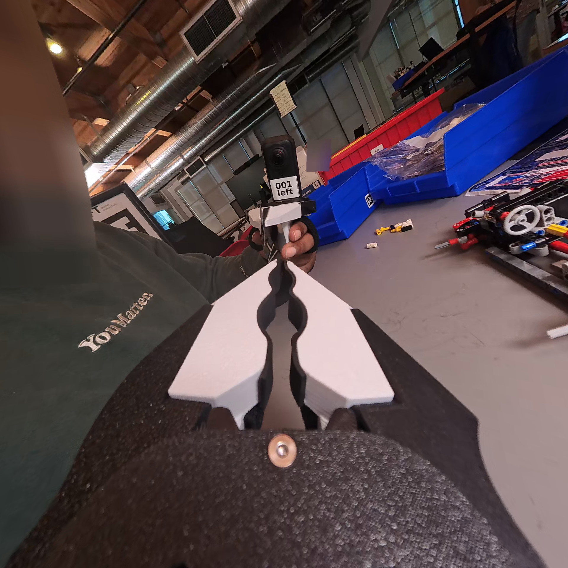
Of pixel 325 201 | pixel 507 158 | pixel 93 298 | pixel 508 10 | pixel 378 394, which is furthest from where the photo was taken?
pixel 508 10

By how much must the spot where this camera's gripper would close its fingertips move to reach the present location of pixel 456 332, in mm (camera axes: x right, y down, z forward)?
(142, 54, 43)

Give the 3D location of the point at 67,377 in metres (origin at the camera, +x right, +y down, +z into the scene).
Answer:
(-0.199, 0.086, 0.219)

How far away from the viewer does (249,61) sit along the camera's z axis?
4411 millimetres

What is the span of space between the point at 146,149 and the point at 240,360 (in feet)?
20.688

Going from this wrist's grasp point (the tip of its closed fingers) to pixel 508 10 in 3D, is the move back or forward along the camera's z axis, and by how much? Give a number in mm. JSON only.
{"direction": "forward", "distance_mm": 2070}

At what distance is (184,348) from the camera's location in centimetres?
7.7

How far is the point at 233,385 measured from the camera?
0.066 metres

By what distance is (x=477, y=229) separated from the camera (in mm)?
258

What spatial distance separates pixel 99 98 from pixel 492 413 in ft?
16.708

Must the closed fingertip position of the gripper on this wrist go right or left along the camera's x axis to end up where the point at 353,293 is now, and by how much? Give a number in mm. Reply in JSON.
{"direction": "right", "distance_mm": 97}

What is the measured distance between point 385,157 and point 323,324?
0.568 meters

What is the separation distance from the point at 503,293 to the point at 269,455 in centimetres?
24.4

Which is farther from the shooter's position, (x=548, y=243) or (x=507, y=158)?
(x=507, y=158)

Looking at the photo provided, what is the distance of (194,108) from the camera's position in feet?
15.749

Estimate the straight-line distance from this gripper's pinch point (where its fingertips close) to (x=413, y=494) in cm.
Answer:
12.3

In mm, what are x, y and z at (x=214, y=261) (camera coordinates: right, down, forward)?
(-154, -49, 527)

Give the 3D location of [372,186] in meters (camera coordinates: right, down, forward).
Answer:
(0.206, -0.228, 0.559)

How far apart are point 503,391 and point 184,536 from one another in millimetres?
187

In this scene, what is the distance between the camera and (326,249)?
21.44 inches

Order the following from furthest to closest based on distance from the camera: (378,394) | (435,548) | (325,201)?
1. (325,201)
2. (378,394)
3. (435,548)

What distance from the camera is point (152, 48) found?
301.6cm

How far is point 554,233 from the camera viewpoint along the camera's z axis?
194 mm

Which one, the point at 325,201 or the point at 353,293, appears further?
the point at 325,201

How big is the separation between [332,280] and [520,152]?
382 millimetres

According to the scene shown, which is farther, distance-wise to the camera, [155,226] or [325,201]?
[155,226]

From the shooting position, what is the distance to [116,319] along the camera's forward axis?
28.8cm
